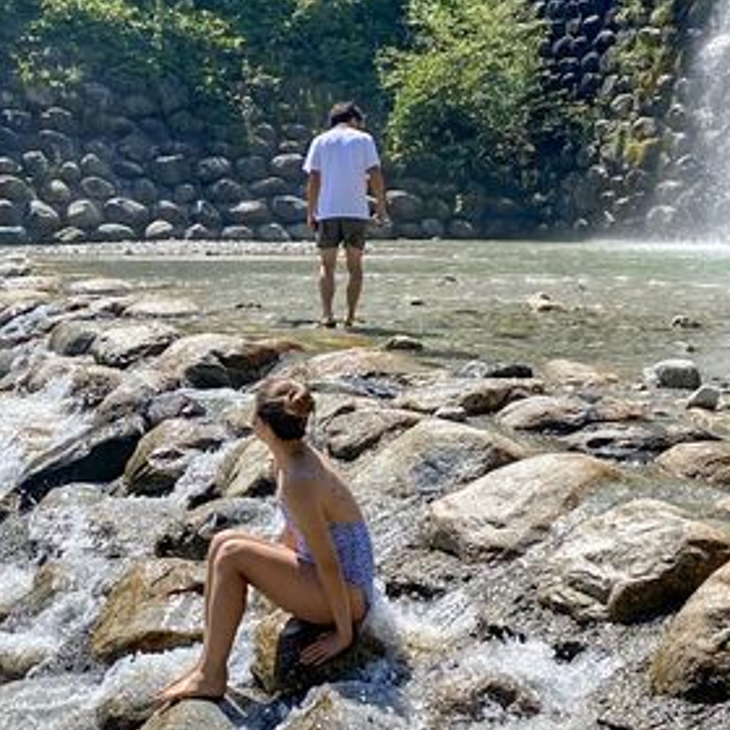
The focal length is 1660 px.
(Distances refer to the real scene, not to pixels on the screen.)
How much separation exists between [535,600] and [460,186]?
16.7 m

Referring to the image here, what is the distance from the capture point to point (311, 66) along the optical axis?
21734 mm

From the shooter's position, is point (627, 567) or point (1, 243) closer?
point (627, 567)

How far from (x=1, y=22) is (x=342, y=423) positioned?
1598cm

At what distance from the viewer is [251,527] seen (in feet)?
16.8

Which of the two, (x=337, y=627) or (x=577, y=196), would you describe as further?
(x=577, y=196)

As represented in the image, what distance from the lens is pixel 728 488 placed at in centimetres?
481

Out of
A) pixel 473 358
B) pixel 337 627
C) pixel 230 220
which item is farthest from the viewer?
pixel 230 220

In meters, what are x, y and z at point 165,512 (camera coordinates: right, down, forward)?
(-0.70, 0.52, 5.77)

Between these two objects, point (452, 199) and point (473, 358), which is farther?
point (452, 199)

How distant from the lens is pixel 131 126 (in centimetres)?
2042

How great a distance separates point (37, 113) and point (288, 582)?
16.7 m

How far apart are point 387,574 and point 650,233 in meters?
15.4

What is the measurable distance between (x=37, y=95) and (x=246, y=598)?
1678 cm

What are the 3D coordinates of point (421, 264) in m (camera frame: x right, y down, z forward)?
(0.49, -0.88, 14.79)

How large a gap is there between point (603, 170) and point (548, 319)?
11055 millimetres

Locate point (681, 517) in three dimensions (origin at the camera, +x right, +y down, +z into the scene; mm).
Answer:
(773, 375, 4165)

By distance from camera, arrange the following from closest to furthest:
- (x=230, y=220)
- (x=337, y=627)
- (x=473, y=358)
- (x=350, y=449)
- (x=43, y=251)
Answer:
(x=337, y=627)
(x=350, y=449)
(x=473, y=358)
(x=43, y=251)
(x=230, y=220)

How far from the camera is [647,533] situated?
4116 mm

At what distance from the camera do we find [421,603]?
176 inches

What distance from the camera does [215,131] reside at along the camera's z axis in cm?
2065

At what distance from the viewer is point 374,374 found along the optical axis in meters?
6.84

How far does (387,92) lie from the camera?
852 inches
